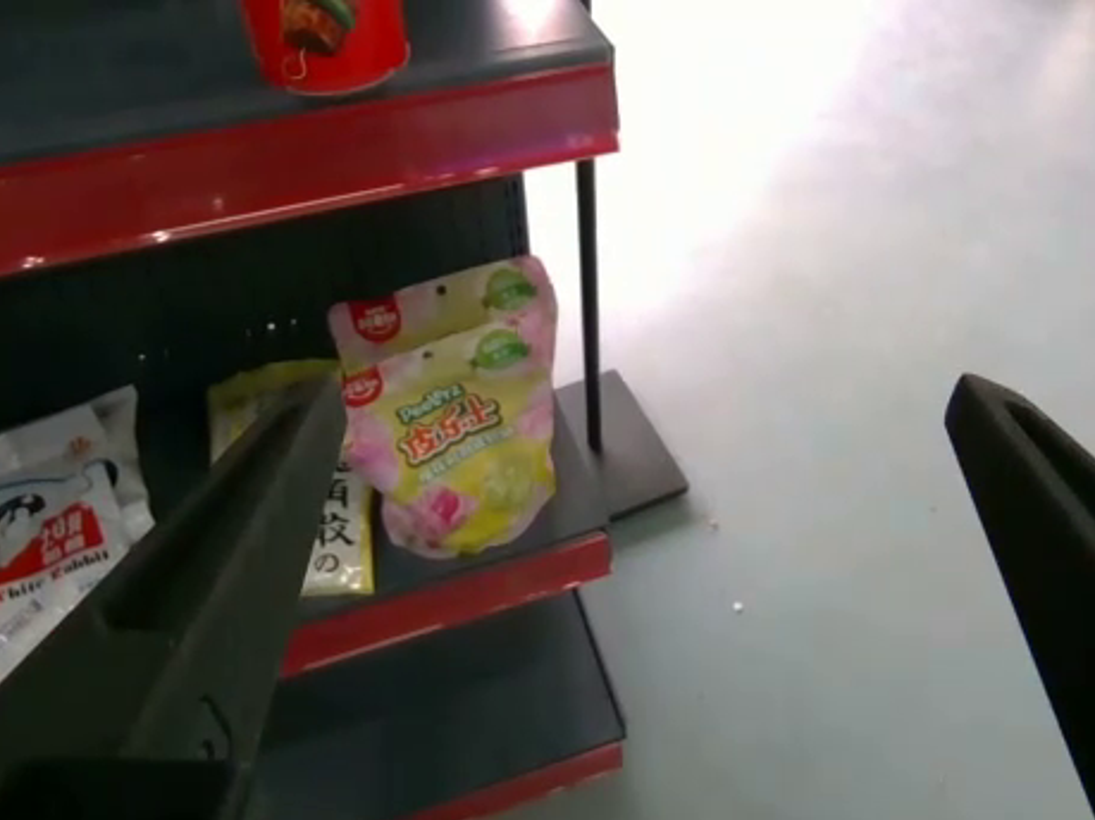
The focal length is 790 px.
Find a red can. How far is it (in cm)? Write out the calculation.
Location: (332, 48)
Edges: (254, 47), (409, 47)
Span in pixels = 409 - 254 = 155 px
Physical span ≈ 6.3 cm
Distance = focal length * physical span / span in pixels = 790 * 6.3 / 155 = 32.1 cm
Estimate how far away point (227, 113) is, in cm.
32.1
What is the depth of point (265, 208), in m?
0.336
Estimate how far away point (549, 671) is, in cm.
103.2
